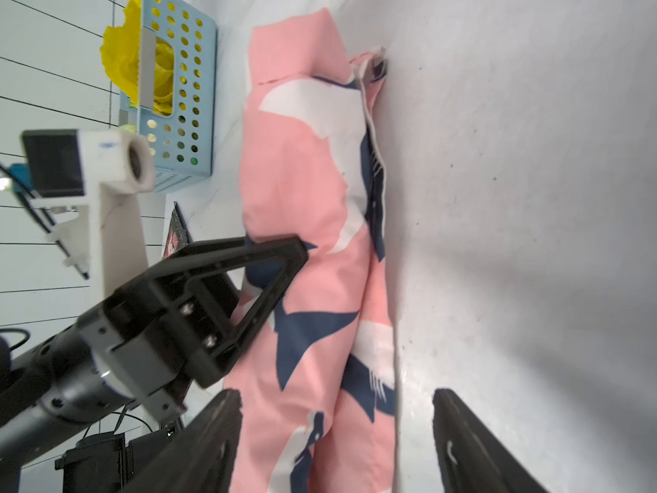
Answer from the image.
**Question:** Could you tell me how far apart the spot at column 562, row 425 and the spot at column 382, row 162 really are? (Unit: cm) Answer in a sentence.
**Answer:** Going straight from the spot at column 562, row 425 to the spot at column 382, row 162 covers 12.6 cm.

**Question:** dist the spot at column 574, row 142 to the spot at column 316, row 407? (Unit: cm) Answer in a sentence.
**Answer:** Going straight from the spot at column 574, row 142 to the spot at column 316, row 407 covers 15.3 cm.

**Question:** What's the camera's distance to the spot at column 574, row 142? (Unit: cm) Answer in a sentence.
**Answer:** The spot at column 574, row 142 has a depth from the camera of 9.4 cm.

